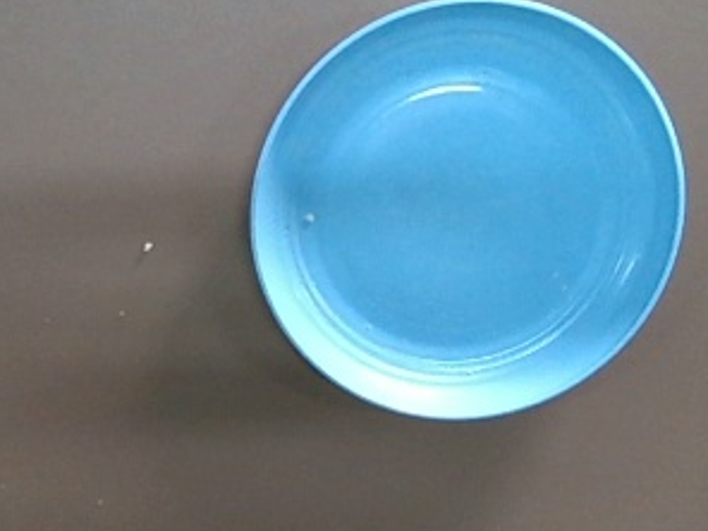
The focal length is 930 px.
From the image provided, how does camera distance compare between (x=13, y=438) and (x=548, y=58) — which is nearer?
(x=548, y=58)

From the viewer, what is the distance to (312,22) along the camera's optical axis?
0.435 m

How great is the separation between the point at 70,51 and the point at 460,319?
228 millimetres

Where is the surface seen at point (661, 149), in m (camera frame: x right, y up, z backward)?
(0.137, 0.052, -0.443)

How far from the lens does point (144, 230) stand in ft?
1.472

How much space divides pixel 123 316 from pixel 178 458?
0.270 ft

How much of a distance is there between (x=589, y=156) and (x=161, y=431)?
0.251 m

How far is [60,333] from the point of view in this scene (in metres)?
0.456

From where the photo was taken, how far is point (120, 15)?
423mm

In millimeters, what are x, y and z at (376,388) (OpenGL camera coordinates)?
(10, -61, -458)

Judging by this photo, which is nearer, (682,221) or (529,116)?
(529,116)

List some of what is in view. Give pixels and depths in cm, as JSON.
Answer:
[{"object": "blue plate", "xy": [472, 206], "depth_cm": 45.8}]

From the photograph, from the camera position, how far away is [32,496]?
475 mm

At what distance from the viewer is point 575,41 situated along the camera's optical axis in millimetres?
431

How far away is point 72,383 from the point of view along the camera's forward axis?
1.519 feet

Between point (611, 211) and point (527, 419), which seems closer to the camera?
point (611, 211)

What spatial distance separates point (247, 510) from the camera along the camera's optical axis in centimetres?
49.1

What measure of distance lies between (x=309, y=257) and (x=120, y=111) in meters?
0.114
